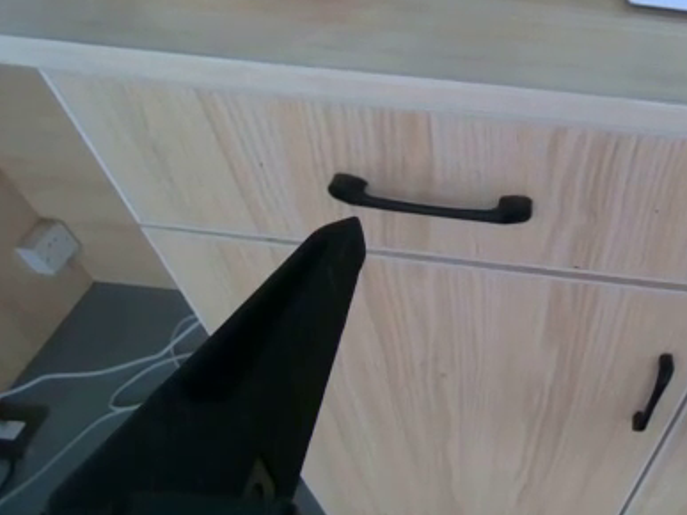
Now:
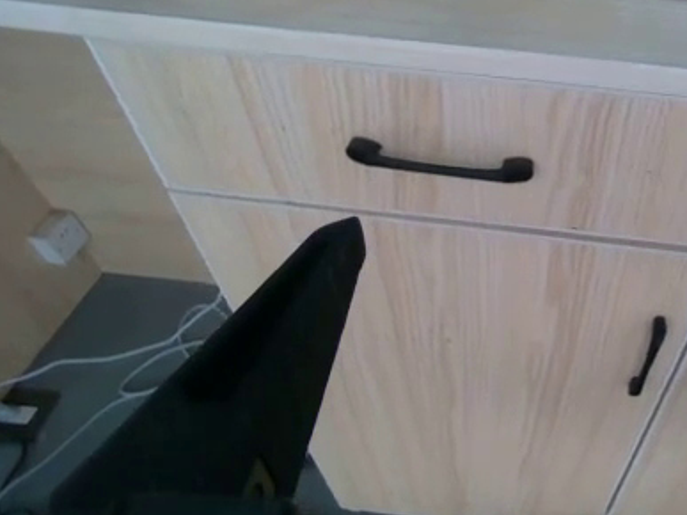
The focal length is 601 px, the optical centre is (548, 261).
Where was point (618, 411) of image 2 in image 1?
[622, 445]
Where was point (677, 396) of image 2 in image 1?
[683, 432]
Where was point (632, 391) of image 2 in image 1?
[637, 426]
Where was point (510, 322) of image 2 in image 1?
[507, 358]
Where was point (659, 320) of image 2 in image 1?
[666, 358]
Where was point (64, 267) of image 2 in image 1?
[53, 277]
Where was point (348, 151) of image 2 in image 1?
[331, 190]
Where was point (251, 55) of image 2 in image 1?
[222, 89]
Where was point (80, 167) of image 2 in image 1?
[67, 176]
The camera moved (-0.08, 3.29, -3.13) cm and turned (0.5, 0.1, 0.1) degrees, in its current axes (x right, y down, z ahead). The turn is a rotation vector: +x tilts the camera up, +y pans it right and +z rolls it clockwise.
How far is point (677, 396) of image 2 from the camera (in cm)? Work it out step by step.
Same point in image 1: (683, 432)
Lens distortion: small
Without the rotation = (683, 432) rotated by (-0.5, -0.1, -0.1) degrees = (683, 437)
Shift in y = 437 - 396 = 41 px
Pixels from centre = 437 - 261 = 176 px
Depth = (focal length × move down - pixels from centre × move ahead) / shift = (601 × 3.29 - 176 × (-3.13)) / 41 = (1977.29 - (-550.88)) / 41 = 2528.17 / 41 = 61.7 cm
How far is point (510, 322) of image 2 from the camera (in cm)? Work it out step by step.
Same point in image 1: (507, 358)
Lens distortion: small
Without the rotation = (507, 358) rotated by (-0.5, -0.1, -0.1) degrees = (506, 363)
Shift in y = 363 - 322 = 41 px
Pixels from centre = 363 - 261 = 102 px
Depth = (focal length × move down - pixels from centre × move ahead) / shift = (601 × 3.29 - 102 × (-3.13)) / 41 = (1977.29 - (-319.26)) / 41 = 2296.55 / 41 = 56.0 cm
